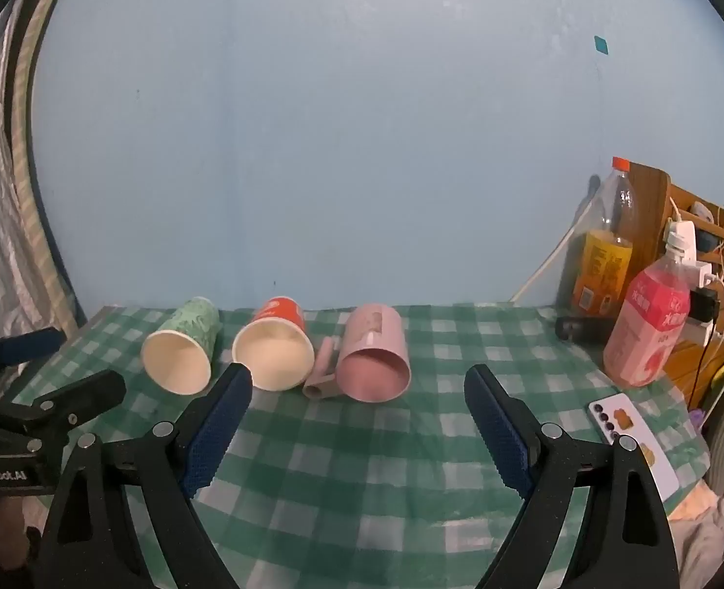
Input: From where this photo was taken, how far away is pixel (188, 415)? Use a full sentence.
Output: From the lens, pixel (188, 415) is about 7.1cm away.
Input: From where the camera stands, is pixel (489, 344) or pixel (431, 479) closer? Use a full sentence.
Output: Comparing how far pixel (489, 344) and pixel (431, 479) are from the camera, the nearer is pixel (431, 479).
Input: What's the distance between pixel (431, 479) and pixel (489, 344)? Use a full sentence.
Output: A straight line from pixel (431, 479) to pixel (489, 344) would be 22.1cm long.
